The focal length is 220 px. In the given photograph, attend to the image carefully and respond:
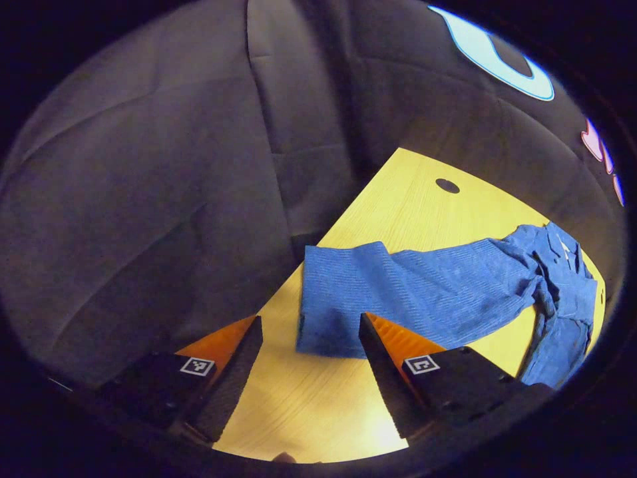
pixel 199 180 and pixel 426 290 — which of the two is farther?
pixel 199 180

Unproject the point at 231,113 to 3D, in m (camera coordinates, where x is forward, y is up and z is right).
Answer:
(0.412, 0.359, -0.211)

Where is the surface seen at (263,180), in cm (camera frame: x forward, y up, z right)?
(61.6, 20.7, -16.8)

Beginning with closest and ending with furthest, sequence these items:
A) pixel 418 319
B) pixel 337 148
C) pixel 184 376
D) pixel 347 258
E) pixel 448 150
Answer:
pixel 184 376
pixel 418 319
pixel 347 258
pixel 448 150
pixel 337 148

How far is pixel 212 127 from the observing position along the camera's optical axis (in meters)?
0.40

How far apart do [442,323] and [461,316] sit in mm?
29

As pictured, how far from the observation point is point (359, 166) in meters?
0.67

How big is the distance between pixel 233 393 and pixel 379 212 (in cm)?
33.4

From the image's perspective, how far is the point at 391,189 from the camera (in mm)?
389

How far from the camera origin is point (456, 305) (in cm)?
20.4

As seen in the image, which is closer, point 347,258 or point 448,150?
point 347,258

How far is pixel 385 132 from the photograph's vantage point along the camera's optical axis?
1.667 feet

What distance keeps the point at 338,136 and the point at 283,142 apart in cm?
17.0

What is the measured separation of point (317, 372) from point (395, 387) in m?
0.12

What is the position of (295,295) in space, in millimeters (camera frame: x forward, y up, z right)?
(228, -71, -25)

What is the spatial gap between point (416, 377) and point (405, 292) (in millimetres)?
160

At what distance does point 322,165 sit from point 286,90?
0.31 m

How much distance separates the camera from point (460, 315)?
193mm

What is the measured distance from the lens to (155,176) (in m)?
0.36

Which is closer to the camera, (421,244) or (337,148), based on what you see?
(421,244)

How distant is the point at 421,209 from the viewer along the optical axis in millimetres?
346

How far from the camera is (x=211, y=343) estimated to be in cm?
9.7

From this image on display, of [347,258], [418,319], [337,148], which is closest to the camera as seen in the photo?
[418,319]
